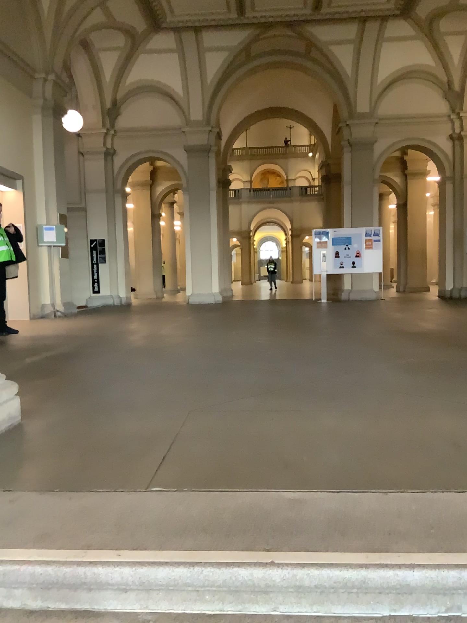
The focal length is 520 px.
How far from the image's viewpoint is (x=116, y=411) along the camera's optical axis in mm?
2746

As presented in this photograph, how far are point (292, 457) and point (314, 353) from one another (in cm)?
245

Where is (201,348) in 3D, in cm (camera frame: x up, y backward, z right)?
(-40, -482, -28)

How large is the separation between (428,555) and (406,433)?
0.98 m

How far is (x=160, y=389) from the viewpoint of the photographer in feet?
10.7

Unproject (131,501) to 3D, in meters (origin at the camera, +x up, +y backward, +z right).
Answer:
(-0.62, -1.63, -0.32)

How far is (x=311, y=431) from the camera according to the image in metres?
2.35

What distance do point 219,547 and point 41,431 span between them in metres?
1.36

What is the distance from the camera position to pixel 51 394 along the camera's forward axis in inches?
124

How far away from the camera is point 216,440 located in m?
2.24

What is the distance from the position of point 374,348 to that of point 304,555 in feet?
11.2

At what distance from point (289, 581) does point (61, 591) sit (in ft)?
1.97

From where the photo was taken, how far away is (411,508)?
155 cm

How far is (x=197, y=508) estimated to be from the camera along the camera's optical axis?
1.58m

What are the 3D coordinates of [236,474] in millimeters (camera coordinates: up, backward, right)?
(-604, -1844, 12)

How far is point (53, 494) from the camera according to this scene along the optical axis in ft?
5.59

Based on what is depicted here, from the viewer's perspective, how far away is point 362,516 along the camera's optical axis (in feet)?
4.97
